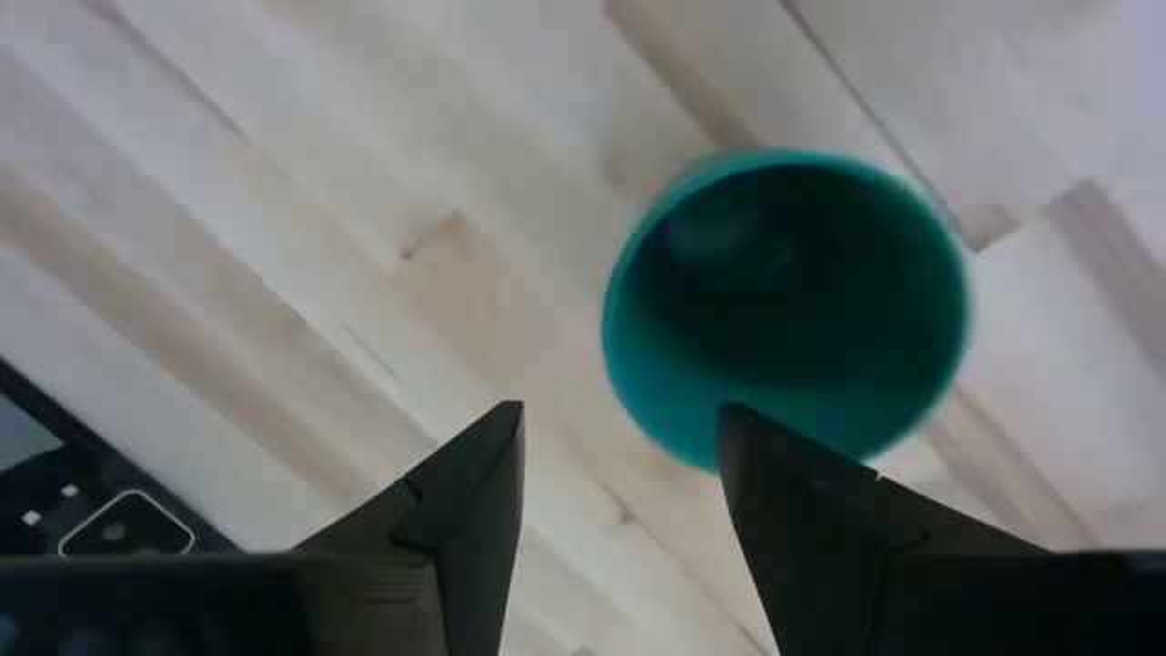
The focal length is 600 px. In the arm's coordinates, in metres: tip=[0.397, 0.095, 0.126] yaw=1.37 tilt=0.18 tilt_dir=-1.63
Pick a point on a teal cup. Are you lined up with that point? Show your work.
Teal cup: at (722, 281)
Where the gripper would land: (668, 254)
Gap right in the picture ≈ 0.021 m
Gap up in the picture ≈ -0.011 m
Picture right, in the arm's axes = (cos(yaw), sin(yaw)) = (cos(1.37), sin(1.37)) = (0.199, 0.980)
Picture up, in the arm's axes = (-sin(yaw), cos(yaw)) = (-0.980, 0.199)
Move = gap right × picture right + gap up × picture up = 0.021 × (0.199, 0.980) + (-0.011) × (-0.980, 0.199) = (0.015, 0.018) m
Goal = tip + move = (0.397, 0.095) + (0.015, 0.018) = (0.412, 0.113) m
Distance to move = √(0.015² + 0.018²) = 0.023 m
Lined up (within 0.02 m)? 0.023 ≥ 0.02, so no
